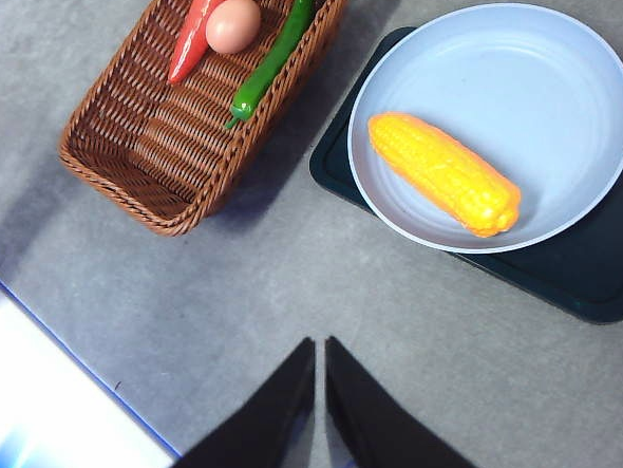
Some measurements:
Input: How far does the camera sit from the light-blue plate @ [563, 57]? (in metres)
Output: 0.356
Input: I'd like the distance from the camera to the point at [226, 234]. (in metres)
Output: 0.435
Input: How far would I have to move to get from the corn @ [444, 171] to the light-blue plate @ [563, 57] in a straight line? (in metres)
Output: 0.133
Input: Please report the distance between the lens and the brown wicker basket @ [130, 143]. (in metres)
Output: 0.497
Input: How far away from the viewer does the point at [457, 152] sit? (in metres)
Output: 0.333
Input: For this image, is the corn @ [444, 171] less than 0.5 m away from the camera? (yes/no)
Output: yes
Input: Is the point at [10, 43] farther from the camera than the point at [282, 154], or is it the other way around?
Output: point at [10, 43]
